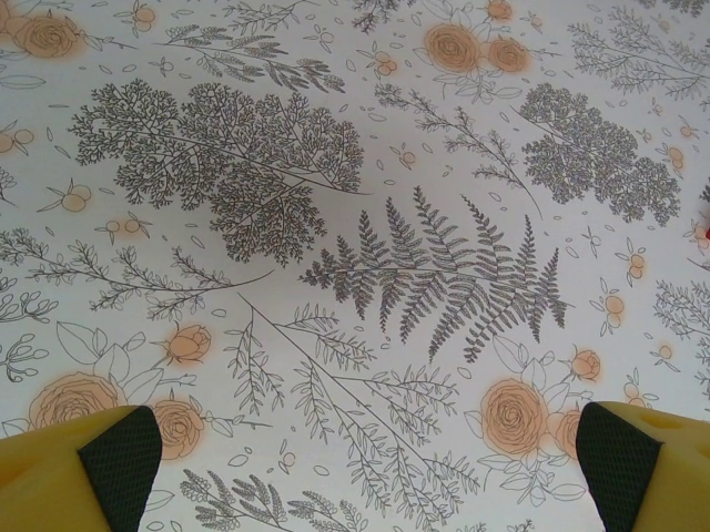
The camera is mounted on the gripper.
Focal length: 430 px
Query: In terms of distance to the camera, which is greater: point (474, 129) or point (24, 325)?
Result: Point (474, 129) is further.
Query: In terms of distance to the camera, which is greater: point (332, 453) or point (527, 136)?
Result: Point (527, 136) is further.
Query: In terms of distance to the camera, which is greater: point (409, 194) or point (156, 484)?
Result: Point (409, 194) is further.
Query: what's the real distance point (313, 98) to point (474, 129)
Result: Around 104 mm.
